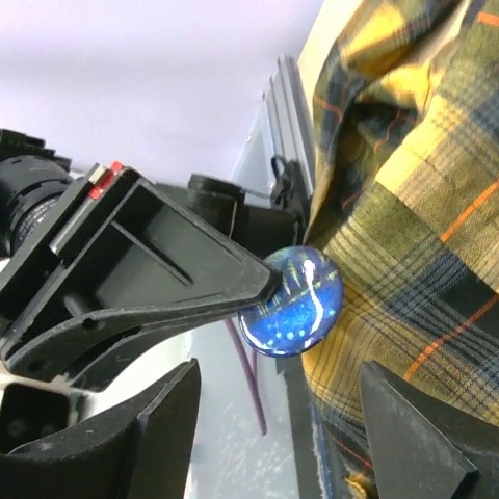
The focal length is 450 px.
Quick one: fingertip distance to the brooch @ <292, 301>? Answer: I estimate 30 millimeters.
